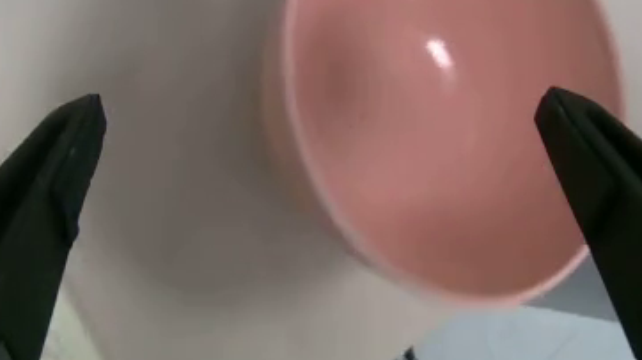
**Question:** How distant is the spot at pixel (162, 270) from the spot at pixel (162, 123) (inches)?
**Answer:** Somewhere around 2.3 in.

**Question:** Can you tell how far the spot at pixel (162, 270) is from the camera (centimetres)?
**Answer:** I'd estimate 22.4 cm.

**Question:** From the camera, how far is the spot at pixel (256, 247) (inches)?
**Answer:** 9.6 in.

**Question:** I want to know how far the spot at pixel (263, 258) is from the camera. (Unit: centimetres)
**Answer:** It's 24.5 cm away.

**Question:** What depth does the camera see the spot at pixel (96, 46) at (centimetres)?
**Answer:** Somewhere near 21.7 cm.

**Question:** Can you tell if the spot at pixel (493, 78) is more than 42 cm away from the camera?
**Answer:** Nope

